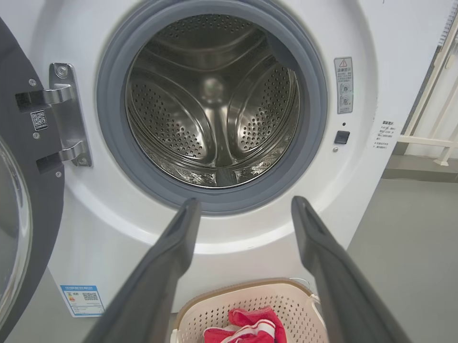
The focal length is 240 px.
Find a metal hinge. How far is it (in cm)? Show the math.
Location: (59, 96)
Edge pixels: (49, 72), (66, 160)
Apparent size = sqrt((66 - 49)**2 + (160 - 72)**2) = 90 px
Actual size ~ 11.6 cm
Depth = focal length * actual size / apparent size = 240 * 11.6 / 90 = 30.9 cm
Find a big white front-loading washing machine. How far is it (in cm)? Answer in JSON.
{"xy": [123, 65], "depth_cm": 30.1}
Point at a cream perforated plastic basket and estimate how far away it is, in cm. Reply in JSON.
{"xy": [280, 293], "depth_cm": 51.5}
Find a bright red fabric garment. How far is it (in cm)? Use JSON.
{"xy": [261, 330], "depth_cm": 43.5}
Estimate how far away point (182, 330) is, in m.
0.485
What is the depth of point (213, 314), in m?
0.493
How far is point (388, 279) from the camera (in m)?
0.878
